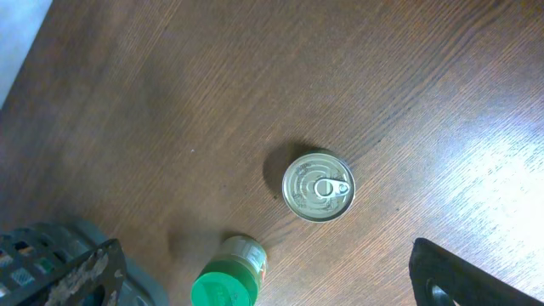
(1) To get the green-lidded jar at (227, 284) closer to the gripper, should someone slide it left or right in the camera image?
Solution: Right
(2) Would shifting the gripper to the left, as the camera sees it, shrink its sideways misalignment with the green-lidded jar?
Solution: Yes
